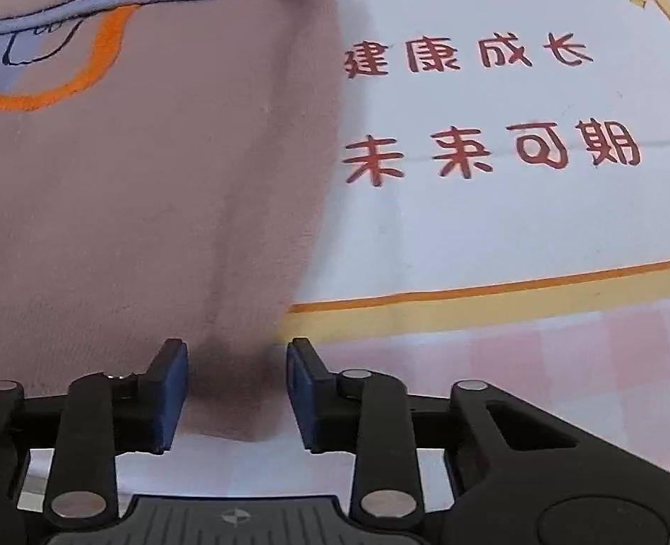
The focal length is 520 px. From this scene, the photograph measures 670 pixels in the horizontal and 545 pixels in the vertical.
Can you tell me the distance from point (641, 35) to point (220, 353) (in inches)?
10.44

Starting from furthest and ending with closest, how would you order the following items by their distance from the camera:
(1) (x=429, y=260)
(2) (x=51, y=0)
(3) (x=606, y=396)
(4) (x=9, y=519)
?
(2) (x=51, y=0), (1) (x=429, y=260), (3) (x=606, y=396), (4) (x=9, y=519)

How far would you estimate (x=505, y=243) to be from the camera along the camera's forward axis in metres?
0.18

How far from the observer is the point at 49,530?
0.166ft

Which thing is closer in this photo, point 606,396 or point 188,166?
point 606,396

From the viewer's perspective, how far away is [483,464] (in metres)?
0.07

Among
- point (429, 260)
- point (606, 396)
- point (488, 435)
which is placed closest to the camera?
point (488, 435)

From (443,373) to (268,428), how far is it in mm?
56

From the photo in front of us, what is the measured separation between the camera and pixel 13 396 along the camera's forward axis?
0.08m

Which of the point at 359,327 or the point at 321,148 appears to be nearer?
the point at 359,327

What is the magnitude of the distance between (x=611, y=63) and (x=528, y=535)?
0.24 meters

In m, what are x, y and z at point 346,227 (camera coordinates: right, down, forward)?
(0.004, -0.016, 0.188)

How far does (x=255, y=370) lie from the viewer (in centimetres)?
15.9

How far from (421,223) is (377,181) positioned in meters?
0.03

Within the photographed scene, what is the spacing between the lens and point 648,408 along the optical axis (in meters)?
0.15

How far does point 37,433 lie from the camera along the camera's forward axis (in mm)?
79

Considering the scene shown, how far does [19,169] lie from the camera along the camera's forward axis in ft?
0.67

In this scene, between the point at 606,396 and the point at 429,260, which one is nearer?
the point at 606,396

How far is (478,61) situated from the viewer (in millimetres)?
225

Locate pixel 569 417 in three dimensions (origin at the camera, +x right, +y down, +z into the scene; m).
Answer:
(0.075, 0.046, 0.151)

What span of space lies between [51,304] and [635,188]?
0.757 ft

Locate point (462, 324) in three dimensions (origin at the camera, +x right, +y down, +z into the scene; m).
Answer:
(0.042, 0.017, 0.168)

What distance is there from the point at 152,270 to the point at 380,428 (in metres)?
0.12
